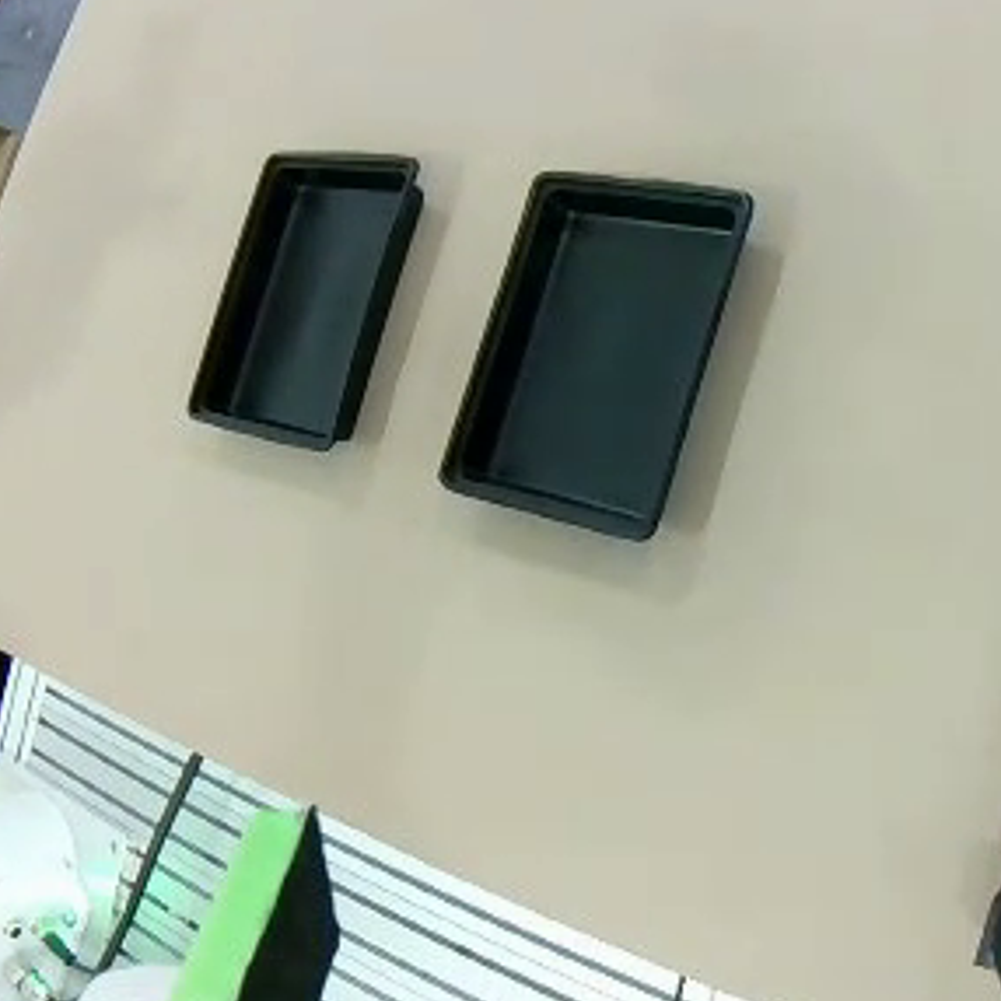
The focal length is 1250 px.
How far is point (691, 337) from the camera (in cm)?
66.8
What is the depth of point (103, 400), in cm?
88.1
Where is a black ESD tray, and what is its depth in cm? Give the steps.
Location: (316, 267)
Edge pixels: (265, 436), (350, 155)
Apparent size = √((350 - 265)² + (436 - 155)²) = 294 px
True size ≈ 19.2 cm
Depth = focal length · true size / apparent size = 1250 · 19.2 / 294 = 81.6 cm
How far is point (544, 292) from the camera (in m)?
0.714
